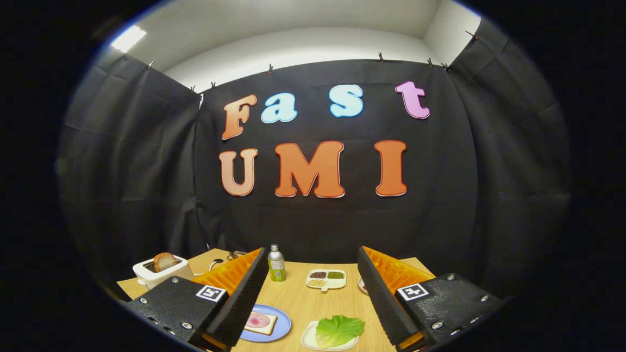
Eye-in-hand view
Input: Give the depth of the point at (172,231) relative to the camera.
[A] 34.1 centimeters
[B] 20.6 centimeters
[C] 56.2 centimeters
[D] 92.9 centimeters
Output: D
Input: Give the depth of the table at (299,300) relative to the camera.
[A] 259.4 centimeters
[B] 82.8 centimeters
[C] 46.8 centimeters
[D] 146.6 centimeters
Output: C
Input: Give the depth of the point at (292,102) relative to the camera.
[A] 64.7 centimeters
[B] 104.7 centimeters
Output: B
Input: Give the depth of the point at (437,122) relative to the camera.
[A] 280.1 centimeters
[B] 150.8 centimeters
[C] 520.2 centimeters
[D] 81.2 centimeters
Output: D
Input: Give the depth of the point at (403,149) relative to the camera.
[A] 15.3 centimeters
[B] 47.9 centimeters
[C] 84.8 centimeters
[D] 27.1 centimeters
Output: C
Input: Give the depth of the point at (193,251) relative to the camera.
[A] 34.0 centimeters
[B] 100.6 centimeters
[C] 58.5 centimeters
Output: B
